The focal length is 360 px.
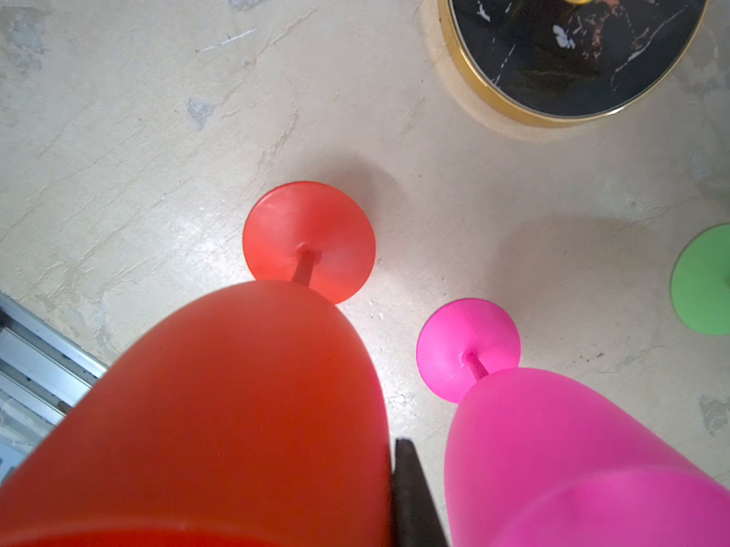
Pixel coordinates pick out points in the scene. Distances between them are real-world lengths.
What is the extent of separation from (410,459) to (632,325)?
0.796 ft

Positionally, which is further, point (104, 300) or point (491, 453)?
point (104, 300)

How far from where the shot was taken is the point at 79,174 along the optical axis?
9.72 inches

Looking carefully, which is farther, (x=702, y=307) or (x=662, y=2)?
(x=702, y=307)

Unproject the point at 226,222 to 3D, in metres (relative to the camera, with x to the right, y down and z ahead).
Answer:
(-0.092, -0.032, 0.248)

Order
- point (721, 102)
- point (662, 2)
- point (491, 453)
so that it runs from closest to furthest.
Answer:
point (491, 453), point (662, 2), point (721, 102)

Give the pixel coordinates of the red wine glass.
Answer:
[239, 416]

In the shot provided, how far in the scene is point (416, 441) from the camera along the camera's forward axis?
10.75 inches

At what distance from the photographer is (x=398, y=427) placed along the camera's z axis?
0.271 meters

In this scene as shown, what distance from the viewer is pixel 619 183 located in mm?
228

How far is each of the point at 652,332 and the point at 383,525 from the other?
0.275 metres

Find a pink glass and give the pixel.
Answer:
[577, 472]

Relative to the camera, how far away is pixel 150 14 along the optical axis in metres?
0.225

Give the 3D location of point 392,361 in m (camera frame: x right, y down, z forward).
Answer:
(0.021, 0.059, 0.261)

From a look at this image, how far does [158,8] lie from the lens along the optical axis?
224 mm

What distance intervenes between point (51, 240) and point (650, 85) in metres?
0.390

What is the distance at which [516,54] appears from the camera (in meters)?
0.199

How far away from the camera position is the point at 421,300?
25.1 cm

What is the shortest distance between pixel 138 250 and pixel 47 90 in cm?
10.5
